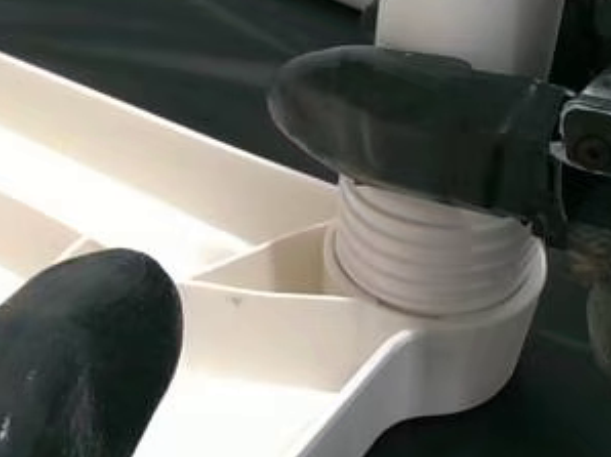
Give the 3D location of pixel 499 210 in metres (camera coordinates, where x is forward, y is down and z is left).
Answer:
(0.144, -0.003, -0.033)

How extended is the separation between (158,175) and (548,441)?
0.13 m

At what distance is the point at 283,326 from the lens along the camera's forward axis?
19.4cm

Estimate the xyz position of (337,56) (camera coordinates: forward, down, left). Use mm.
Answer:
(159, -33, -6)

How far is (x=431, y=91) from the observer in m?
0.14

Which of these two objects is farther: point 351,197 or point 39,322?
point 351,197

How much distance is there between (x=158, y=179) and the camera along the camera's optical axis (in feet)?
0.83

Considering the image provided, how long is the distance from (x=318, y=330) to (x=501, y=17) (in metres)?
0.08

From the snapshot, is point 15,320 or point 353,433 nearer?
point 15,320

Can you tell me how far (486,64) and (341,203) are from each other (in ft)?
0.17

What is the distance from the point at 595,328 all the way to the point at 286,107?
0.09 meters

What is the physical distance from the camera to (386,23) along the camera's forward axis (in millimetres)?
160

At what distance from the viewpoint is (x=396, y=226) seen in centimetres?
17.4

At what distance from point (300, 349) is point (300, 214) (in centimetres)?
4.2

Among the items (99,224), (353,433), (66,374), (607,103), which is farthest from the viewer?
(99,224)

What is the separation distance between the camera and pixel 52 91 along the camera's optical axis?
0.890ft

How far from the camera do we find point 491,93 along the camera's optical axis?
137mm

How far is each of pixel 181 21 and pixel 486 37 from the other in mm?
259

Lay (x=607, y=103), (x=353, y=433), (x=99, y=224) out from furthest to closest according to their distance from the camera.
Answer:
1. (x=99, y=224)
2. (x=353, y=433)
3. (x=607, y=103)

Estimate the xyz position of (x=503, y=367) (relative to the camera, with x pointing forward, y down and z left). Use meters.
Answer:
(0.200, 0.034, -0.047)

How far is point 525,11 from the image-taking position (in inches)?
5.78

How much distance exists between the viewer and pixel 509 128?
133 mm

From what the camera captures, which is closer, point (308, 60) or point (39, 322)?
point (39, 322)
